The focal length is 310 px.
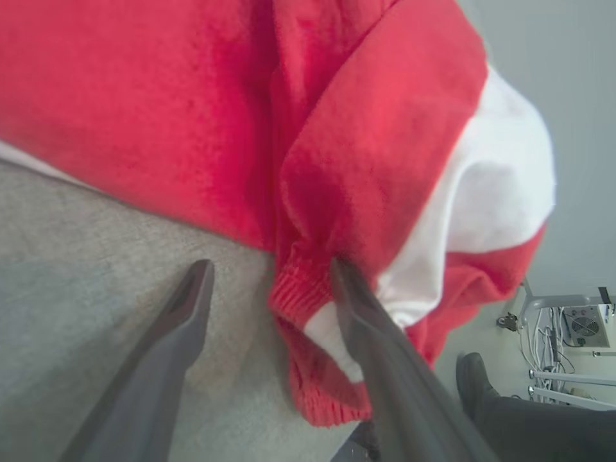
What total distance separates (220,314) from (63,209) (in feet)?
0.20

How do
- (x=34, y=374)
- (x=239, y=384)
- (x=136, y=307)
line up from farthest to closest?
1. (x=239, y=384)
2. (x=136, y=307)
3. (x=34, y=374)

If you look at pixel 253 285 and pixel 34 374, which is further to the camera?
pixel 253 285

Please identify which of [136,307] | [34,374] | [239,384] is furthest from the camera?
[239,384]

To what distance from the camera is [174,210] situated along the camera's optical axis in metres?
0.10

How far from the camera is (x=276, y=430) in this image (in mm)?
127

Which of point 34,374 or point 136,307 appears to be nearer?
point 34,374

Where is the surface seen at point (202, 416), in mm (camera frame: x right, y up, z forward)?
(-37, -66, 105)

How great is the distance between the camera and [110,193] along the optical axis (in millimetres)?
90

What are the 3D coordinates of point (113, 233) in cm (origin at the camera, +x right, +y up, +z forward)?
(-6.1, -0.1, 9.3)

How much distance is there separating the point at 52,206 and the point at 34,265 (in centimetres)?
1.7

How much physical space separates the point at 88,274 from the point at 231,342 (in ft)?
0.18

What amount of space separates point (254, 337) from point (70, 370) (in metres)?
0.06

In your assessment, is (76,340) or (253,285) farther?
(253,285)

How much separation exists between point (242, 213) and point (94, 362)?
66 mm

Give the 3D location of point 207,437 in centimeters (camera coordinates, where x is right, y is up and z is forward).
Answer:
(-3.6, -7.4, 10.5)

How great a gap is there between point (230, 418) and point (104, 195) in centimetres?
9.1

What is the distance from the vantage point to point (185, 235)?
107 millimetres

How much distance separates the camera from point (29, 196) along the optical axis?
0.259 ft

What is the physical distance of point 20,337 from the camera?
0.07 meters

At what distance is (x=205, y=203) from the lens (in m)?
0.11

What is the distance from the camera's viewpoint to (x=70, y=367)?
7.9 cm

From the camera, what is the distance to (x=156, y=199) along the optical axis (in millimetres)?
96
